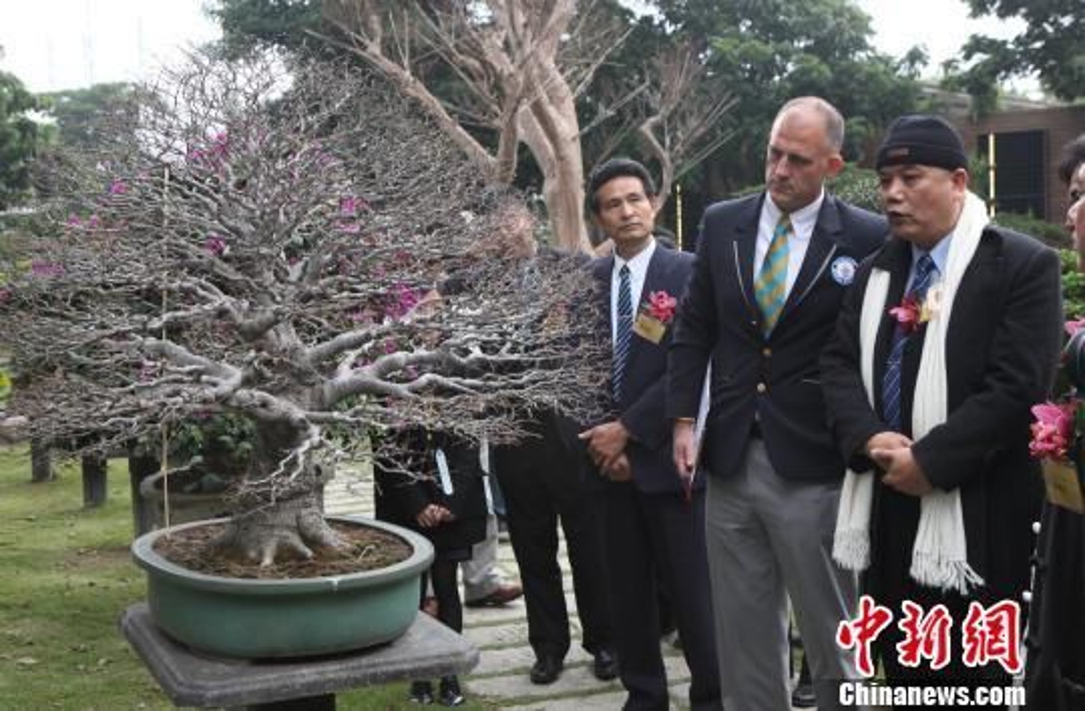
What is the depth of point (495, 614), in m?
4.986
